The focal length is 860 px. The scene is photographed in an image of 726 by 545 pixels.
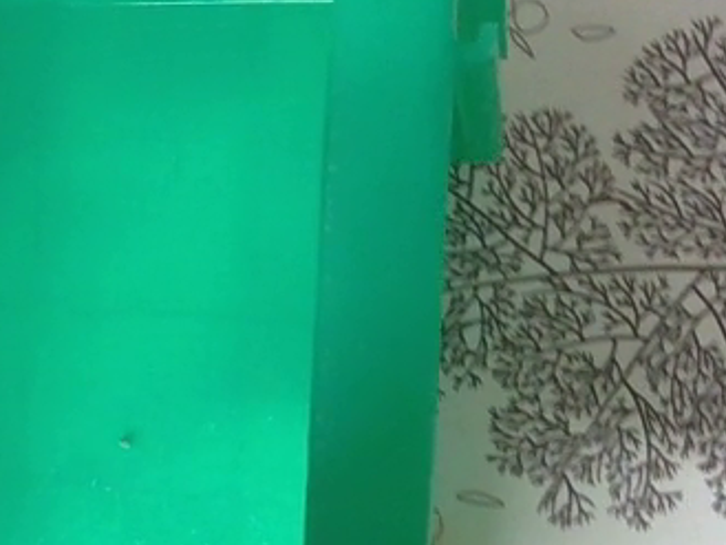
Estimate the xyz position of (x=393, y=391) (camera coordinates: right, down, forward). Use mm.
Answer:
(2, 10, 69)

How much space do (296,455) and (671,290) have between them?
0.224 feet

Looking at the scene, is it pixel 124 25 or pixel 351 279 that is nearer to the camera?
pixel 351 279

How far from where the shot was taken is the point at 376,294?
2.73 inches

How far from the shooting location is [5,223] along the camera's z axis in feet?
0.510

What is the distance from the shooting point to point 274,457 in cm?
14.7

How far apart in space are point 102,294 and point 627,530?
98mm

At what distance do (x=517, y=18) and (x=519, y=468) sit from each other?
0.249 ft

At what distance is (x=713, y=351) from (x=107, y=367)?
103mm

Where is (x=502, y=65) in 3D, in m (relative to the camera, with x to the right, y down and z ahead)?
(0.024, -0.035, 0.147)

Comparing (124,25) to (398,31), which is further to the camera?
(124,25)

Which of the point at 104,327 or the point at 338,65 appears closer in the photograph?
the point at 338,65

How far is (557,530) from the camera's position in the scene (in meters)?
0.142

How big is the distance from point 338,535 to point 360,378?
0.042ft

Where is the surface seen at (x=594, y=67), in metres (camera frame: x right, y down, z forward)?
(0.039, -0.034, 0.145)

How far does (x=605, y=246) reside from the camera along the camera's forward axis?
143 millimetres

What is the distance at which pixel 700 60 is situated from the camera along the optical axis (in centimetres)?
14.1

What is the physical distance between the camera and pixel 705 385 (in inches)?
5.46

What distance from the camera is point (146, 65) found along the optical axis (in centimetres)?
15.2

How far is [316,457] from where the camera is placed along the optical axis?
69 mm

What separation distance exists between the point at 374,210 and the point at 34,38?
0.364 feet
